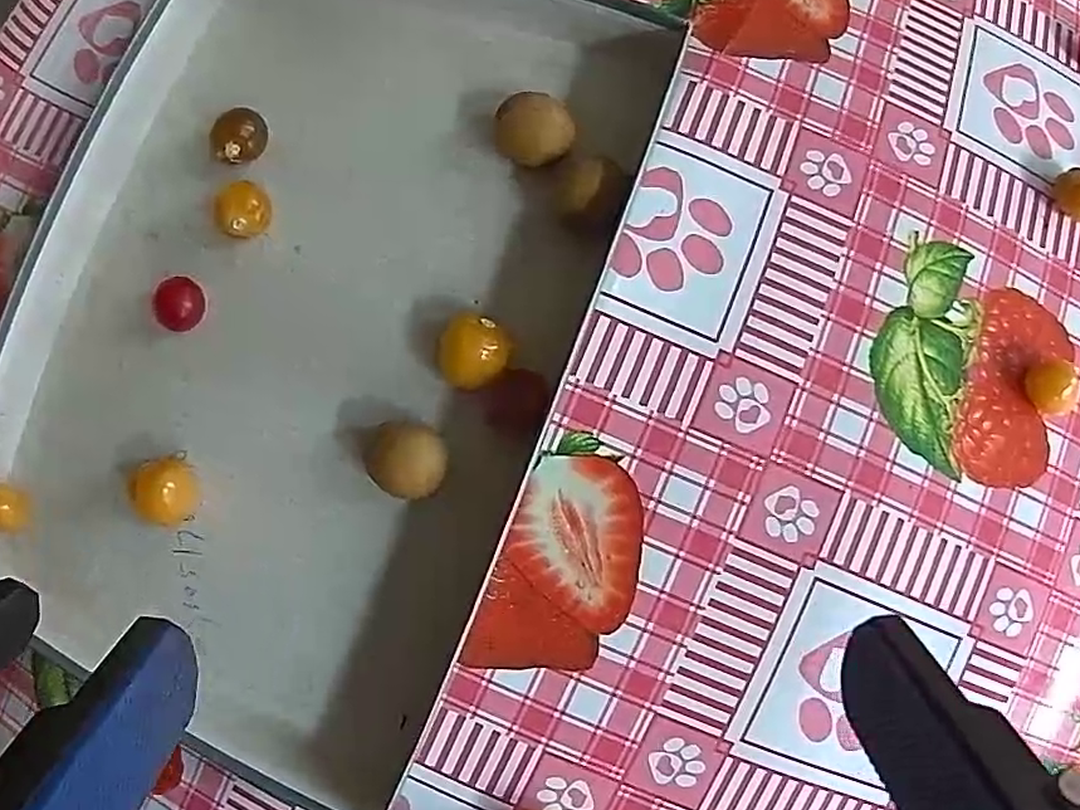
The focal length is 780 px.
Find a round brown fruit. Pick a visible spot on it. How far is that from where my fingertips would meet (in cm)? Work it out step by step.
Where the fingertips would meet: pixel (523, 617), depth ≈ 12.9 cm
Round brown fruit: pixel (532, 127), depth ≈ 25.1 cm
Ahead = object depth - fingertip depth = 25.1 - 12.9 = 12.2 cm
Right of the fingertips ≈ 0.4 cm
Down from the fingertips ≈ -13.0 cm
Straight-line distance = √(ahead² + right² + down²) = √(12.2² + 0.4² + (-13.0)²) = 17.8 cm
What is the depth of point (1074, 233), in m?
0.25
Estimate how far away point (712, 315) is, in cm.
26.3
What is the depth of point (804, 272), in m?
0.26
